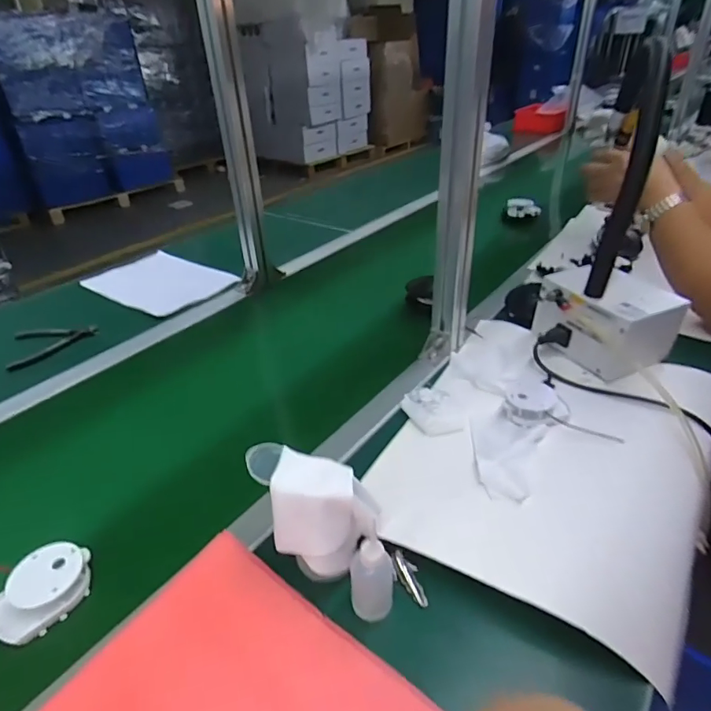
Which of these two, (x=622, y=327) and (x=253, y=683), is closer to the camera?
(x=253, y=683)

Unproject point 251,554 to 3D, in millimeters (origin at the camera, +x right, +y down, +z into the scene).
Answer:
(-103, 196, 469)

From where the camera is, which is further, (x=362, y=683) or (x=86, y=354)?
(x=86, y=354)

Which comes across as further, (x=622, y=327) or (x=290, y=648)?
(x=622, y=327)

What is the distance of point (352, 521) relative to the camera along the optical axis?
42.5cm

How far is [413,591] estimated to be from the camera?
442 millimetres

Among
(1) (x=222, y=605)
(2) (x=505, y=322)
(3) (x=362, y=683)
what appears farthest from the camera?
(2) (x=505, y=322)

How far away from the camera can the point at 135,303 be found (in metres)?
0.991

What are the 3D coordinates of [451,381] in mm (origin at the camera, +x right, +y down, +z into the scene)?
(139, 38, 693)

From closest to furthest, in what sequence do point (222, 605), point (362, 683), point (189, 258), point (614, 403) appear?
point (362, 683) → point (222, 605) → point (614, 403) → point (189, 258)

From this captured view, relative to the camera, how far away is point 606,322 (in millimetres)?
651

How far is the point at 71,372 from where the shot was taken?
0.739 m

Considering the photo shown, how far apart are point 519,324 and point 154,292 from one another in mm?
748

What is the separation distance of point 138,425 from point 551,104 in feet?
7.581

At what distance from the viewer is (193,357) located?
838 millimetres

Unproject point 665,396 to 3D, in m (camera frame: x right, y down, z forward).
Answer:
(0.380, 0.051, 0.584)

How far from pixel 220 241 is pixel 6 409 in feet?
2.113

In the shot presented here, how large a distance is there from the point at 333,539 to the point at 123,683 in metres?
0.202

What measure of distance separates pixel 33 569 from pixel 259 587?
0.212 m

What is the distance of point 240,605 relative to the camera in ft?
1.420

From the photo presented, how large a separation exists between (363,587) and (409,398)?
29.3 centimetres

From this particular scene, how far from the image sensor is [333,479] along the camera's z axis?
413 millimetres

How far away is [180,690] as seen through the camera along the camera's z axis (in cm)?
38.6
